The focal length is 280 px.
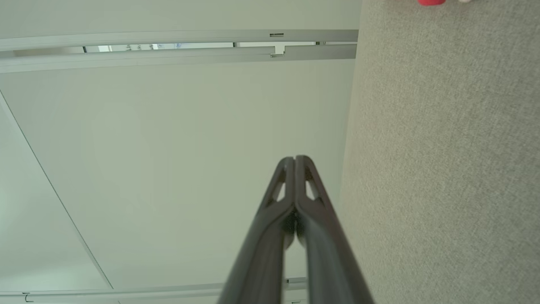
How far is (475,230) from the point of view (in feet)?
0.594

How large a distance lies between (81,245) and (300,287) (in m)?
0.872

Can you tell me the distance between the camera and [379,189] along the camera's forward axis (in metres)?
0.331

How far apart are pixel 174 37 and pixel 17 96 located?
18.49 inches

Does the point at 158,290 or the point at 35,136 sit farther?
the point at 158,290

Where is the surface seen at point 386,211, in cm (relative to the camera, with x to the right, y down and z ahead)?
(13.2, 6.7, 31.4)

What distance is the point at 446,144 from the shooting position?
202 mm

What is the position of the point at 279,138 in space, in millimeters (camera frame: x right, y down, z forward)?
(29, -41, 860)

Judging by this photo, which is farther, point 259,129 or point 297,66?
point 259,129

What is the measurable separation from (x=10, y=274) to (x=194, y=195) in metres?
0.906

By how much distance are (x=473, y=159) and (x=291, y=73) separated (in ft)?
2.044

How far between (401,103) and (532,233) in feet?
0.507

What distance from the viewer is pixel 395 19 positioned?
27.0cm

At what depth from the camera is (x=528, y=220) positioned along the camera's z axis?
0.469 ft

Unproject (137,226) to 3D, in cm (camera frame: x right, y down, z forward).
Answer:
(-47.1, 26.8, 104.1)

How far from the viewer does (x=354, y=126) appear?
431 mm

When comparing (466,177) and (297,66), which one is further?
(297,66)

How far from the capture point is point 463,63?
17.8 centimetres

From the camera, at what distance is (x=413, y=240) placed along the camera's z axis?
0.259 metres

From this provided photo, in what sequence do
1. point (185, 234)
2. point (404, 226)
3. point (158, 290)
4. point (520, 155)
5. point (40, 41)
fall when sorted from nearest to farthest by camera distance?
point (520, 155)
point (404, 226)
point (40, 41)
point (185, 234)
point (158, 290)

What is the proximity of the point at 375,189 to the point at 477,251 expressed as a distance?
0.164 meters

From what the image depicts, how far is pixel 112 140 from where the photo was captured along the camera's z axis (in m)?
0.845

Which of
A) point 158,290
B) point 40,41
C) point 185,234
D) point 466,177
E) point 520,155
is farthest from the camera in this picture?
point 158,290
